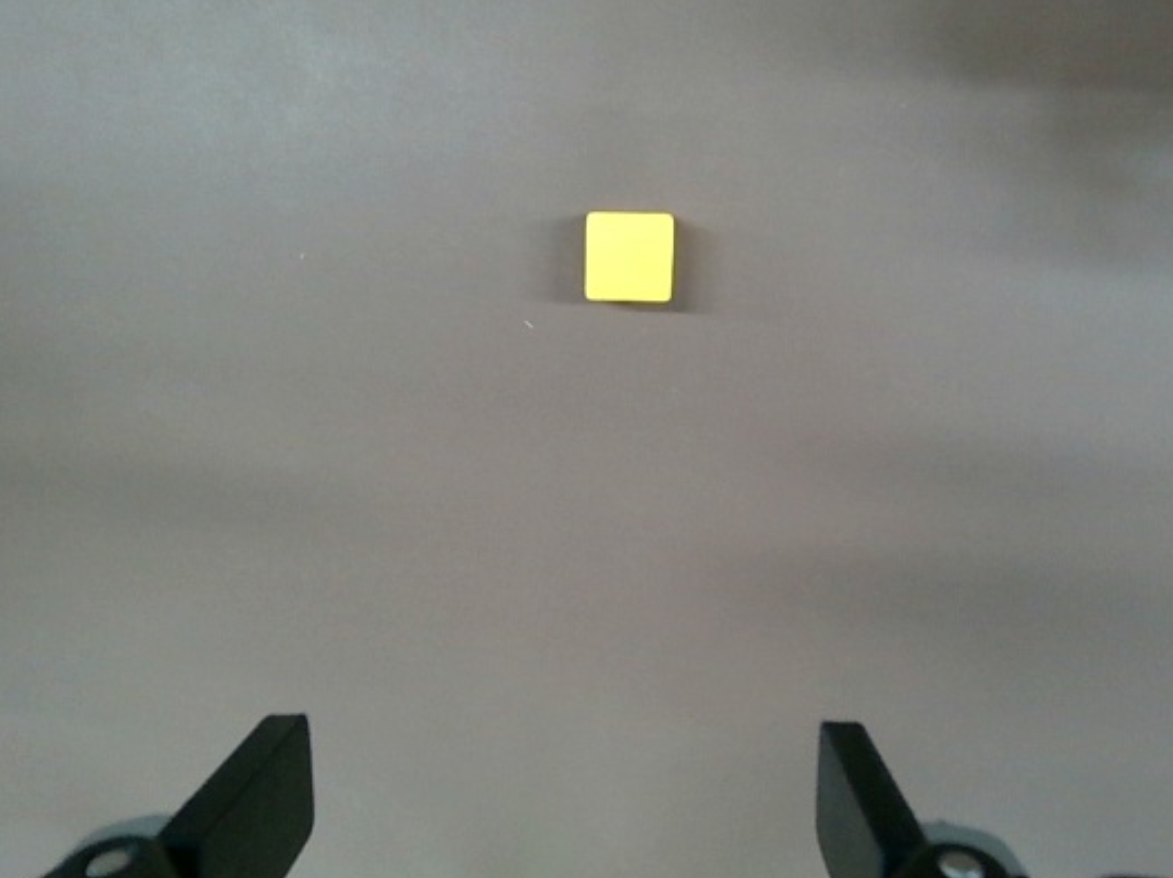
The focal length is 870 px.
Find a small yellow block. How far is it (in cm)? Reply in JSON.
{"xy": [627, 246], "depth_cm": 48.9}
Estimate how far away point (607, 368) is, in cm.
55.2
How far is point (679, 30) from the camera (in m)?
0.504
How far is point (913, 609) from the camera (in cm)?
58.3
